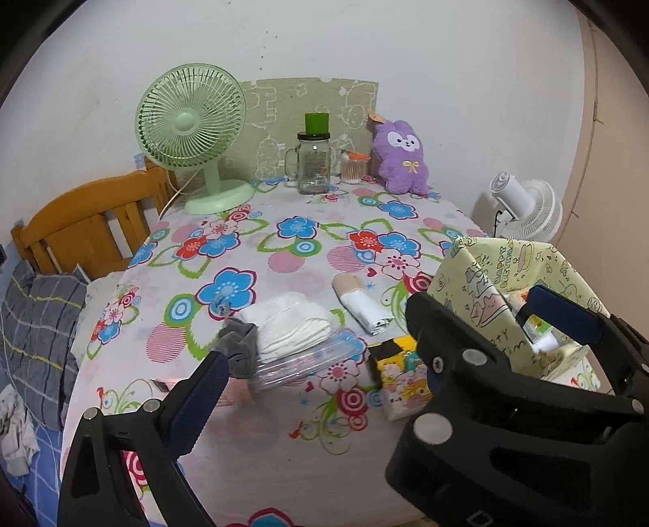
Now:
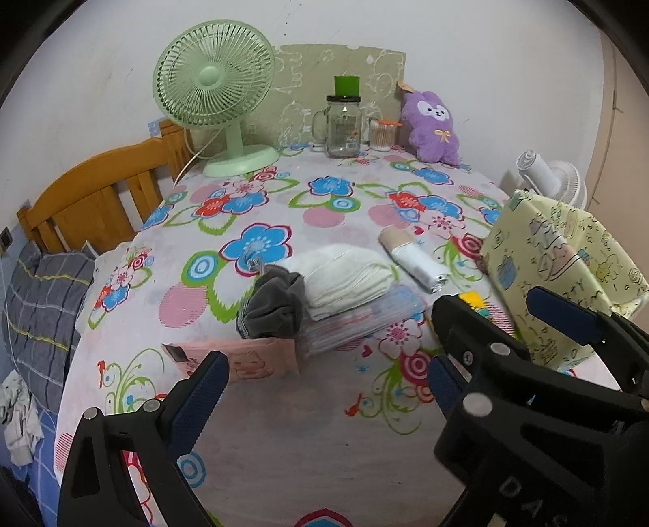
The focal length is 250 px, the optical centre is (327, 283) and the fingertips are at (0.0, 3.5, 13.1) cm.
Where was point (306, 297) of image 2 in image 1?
[257, 345]
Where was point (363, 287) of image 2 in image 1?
[303, 337]
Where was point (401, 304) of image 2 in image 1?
[341, 348]
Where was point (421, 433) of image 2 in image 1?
[350, 455]
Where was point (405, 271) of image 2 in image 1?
[351, 315]
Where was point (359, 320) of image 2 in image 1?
[303, 362]
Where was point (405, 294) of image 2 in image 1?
[346, 339]
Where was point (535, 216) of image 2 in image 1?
[470, 265]
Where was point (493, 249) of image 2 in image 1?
[436, 292]
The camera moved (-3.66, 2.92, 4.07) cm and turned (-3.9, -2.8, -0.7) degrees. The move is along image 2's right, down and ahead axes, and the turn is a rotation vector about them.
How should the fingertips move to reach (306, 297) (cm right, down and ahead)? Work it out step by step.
Match in image 1: (257, 345)
Lens distortion: too large to triangulate
Depth ≈ 17.2 cm
Right of the camera = (x − centre x) × depth / focal length = (306 − 327) × 17.2 / 250 = -1.4 cm
Down from the camera = (y − centre y) × depth / focal length = (297 − 283) × 17.2 / 250 = 1.0 cm
From the fingertips = (right, down, depth) − fingertips = (-1.4, 1.0, 17.2) − (0.0, 3.5, 13.1) = (-1.4, -2.5, 4.1) cm
Is that point where the fingertips would close? no
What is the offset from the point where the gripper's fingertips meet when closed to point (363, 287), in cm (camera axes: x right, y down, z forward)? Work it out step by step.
Match in image 1: (303, 337)
Lens distortion: small
With the camera's turn undone = (303, 337) rotated by (3.9, 2.8, 0.7) degrees = (315, 319)
Parallax in x = 315 − 363 = -48 px
Pixels from centre = 315 − 327 = -12 px
Depth = (focal length × move right − pixels from centre × move ahead) / parallax = (250 × (-3.66) − (-12) × 4.07) / (-48) = (-915 − (-48.84)) / (-48) = -866.16 / (-48) = 18.0 cm
Right of the camera = (x − centre x) × depth / focal length = (363 − 327) × 18.0 / 250 = 2.6 cm
Down from the camera = (y − centre y) × depth / focal length = (287 − 283) × 18.0 / 250 = 0.3 cm
From the fingertips = (right, down, depth) − fingertips = (2.6, 0.3, 18.0) − (0.0, 3.5, 13.1) = (2.6, -3.2, 4.9) cm
Is that point where the fingertips would close? no
